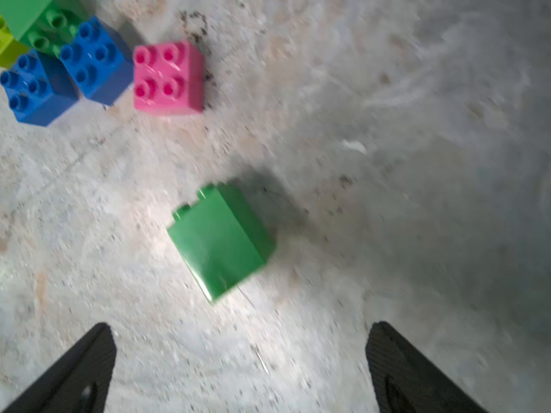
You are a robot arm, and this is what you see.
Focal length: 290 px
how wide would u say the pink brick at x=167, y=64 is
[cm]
3.7 cm
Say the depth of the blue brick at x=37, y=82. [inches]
6.7 in
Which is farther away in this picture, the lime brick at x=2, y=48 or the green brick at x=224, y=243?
the lime brick
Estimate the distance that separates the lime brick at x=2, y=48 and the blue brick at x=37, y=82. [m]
0.039 m
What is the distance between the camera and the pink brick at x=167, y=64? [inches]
6.0 in
